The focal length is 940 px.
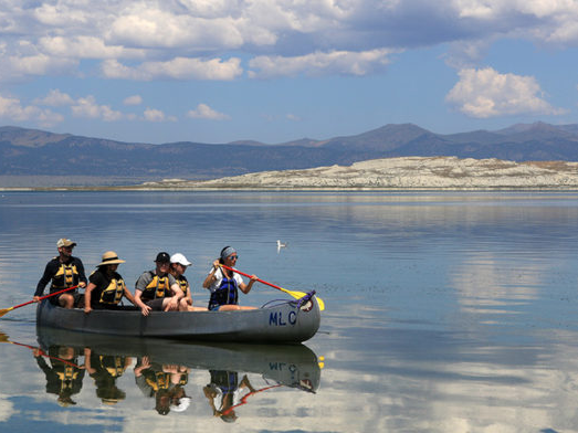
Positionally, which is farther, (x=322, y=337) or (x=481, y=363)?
(x=322, y=337)

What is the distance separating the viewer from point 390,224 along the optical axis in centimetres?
7139

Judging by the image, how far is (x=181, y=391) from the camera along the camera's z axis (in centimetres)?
1582

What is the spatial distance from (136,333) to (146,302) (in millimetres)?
747

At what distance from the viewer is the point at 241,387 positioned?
16.2 meters

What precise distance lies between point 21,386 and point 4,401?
3.97 ft

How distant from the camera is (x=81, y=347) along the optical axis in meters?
20.3

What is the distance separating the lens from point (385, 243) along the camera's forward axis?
163 ft

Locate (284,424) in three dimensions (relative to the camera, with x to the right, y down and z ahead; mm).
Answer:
(-64, 3044, 13691)

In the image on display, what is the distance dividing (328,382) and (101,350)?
19.0ft

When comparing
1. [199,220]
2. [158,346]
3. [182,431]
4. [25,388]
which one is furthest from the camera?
[199,220]

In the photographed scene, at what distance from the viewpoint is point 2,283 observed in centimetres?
3188

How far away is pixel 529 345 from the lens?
1949cm

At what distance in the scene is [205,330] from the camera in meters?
20.0

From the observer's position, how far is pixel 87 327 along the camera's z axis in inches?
845

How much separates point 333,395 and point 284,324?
424 cm

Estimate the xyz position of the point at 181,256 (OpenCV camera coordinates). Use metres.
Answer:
(-2.35, 0.89, 20.67)

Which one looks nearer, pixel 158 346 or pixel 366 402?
pixel 366 402

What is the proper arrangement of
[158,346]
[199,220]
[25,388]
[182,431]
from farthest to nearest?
[199,220] → [158,346] → [25,388] → [182,431]

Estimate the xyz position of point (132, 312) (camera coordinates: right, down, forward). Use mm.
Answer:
(-3409, 2079, 20493)

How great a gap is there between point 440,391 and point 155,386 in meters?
4.90

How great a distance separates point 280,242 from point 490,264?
1298 cm

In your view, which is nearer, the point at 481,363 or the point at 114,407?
the point at 114,407
